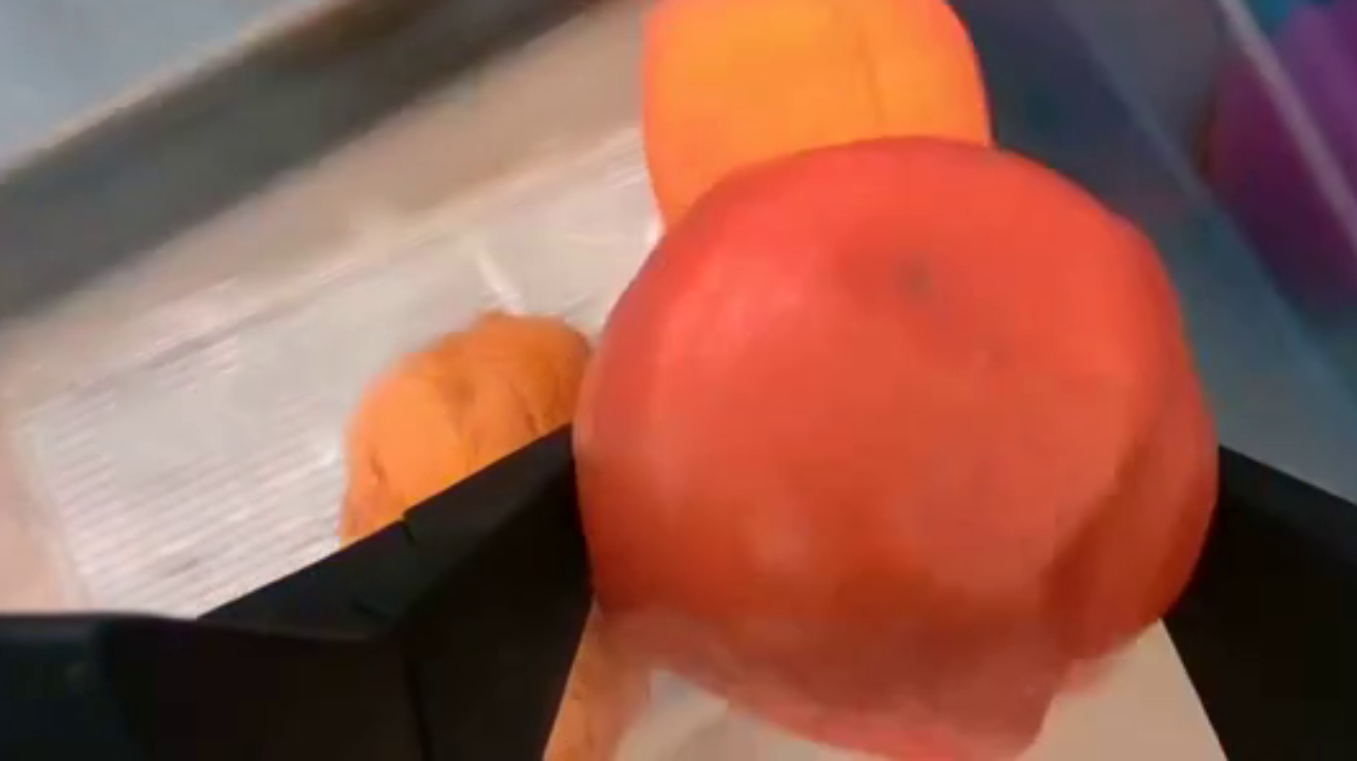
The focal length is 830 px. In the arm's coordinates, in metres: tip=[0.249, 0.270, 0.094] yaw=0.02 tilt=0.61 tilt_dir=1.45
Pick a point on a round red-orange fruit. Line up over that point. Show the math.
Round red-orange fruit: pixel (895, 430)
Going straight down, the gripper lands at: (852, 453)
Gap right in the image: about -0.004 m
Gap up in the image: about -0.001 m
Image right, in the arm's axes = (cos(yaw), sin(yaw)) = (cos(0.02), sin(0.02)) = (1.000, 0.020)
Image up, in the arm's axes = (-sin(yaw), cos(yaw)) = (-0.020, 1.000)
Move = gap right * image right + gap up * image up = -0.004 * (1.000, 0.020) + (-0.001) * (-0.020, 1.000) = (-0.004, -0.001) m
Goal = tip + move = (0.249, 0.270) + (-0.004, -0.001) = (0.245, 0.269) m
Distance to move = sqrt((-0.004)^2 + (-0.001)^2) = 0.004 m
Lined up before the move (within 0.02 m)? 0.004 < 0.02, so yes
